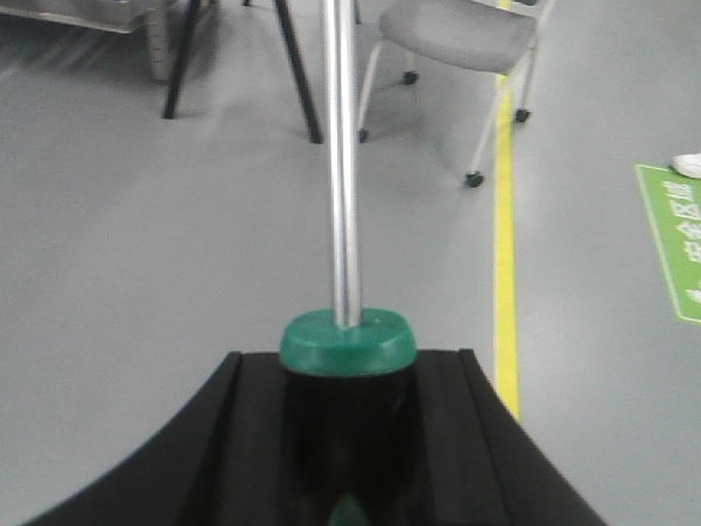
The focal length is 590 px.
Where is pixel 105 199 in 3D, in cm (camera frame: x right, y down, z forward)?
(-73.5, -18.9, 178.4)

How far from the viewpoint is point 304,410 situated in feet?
0.321

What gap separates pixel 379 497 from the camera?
10.3 cm

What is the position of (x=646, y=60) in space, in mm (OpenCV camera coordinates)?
(1429, -979, 2863)

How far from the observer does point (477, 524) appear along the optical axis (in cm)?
7.2

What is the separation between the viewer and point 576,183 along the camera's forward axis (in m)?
2.097

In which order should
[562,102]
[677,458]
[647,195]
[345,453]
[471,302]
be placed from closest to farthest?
[345,453], [677,458], [471,302], [647,195], [562,102]

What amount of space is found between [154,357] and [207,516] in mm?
1433

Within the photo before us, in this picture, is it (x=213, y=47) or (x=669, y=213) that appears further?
(x=213, y=47)

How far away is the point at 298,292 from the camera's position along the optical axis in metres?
1.612

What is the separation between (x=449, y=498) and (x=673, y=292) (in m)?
1.931

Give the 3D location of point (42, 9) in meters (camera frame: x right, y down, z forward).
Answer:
(-1.018, -0.841, 1.952)

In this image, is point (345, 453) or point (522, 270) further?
point (522, 270)

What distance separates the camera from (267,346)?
1479 millimetres

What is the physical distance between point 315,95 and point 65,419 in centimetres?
146.0

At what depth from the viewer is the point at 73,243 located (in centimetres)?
165.3

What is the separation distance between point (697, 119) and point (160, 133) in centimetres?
218.2

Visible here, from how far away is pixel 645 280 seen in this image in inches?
70.44

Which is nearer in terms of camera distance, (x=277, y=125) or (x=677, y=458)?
(x=677, y=458)

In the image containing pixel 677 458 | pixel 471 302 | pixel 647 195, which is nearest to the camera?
pixel 677 458

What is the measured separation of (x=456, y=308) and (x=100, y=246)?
3.271 ft

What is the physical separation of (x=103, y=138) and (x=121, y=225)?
1.442 feet

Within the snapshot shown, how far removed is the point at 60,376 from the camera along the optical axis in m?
1.367
